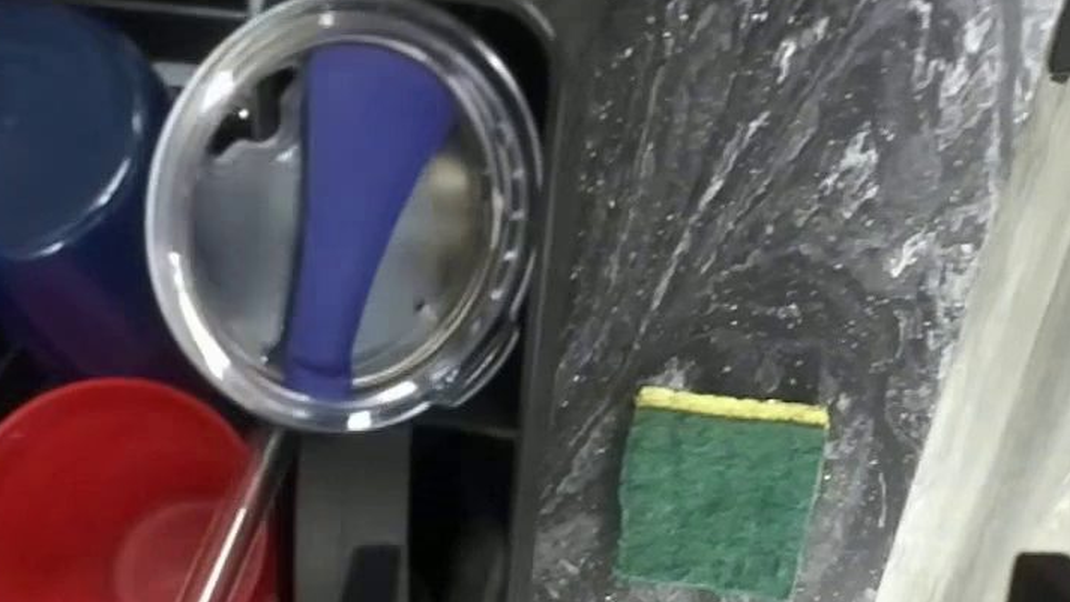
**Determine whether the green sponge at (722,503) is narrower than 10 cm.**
Yes.

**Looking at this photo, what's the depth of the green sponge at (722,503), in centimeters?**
The green sponge at (722,503) lies at roughly 41.6 cm from the camera.

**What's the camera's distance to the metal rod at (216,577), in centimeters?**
The metal rod at (216,577) sits 24.0 cm from the camera.

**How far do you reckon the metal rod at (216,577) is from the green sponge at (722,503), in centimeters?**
In the real scene, the metal rod at (216,577) and the green sponge at (722,503) are separated by 22.8 cm, point to point.

